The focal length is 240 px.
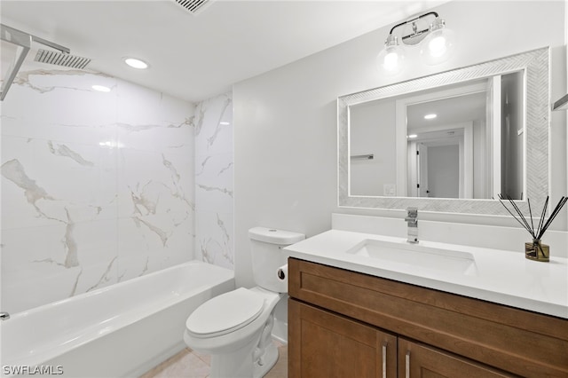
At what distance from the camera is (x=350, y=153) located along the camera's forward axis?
1.54 meters

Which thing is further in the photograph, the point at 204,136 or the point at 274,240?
the point at 204,136

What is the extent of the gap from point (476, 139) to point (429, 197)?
0.35m

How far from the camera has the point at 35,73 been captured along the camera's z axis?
1.66 metres

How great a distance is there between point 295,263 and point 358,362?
0.44 meters

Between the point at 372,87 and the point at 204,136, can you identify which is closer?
the point at 372,87

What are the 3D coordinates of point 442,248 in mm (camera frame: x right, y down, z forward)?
(745, 277, 1123)

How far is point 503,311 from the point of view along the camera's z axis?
2.20 ft

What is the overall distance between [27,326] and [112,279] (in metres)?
0.54

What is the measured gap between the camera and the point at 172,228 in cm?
249

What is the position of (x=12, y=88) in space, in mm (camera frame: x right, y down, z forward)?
(-1784, -663, 1572)

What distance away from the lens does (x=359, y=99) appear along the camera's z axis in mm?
1491

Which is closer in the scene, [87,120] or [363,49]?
[363,49]

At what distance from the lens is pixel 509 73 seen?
1.08 m

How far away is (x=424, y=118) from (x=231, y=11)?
1.20 meters

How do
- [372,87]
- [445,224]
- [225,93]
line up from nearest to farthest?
1. [445,224]
2. [372,87]
3. [225,93]

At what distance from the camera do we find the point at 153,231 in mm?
2320

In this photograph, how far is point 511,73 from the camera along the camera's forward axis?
108cm

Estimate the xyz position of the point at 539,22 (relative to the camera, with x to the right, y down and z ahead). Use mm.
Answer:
(1095, -714, 1025)

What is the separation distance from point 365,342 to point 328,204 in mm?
864

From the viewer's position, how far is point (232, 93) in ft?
7.70

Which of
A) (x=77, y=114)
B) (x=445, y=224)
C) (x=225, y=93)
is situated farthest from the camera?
(x=225, y=93)

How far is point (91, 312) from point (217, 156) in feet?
5.42
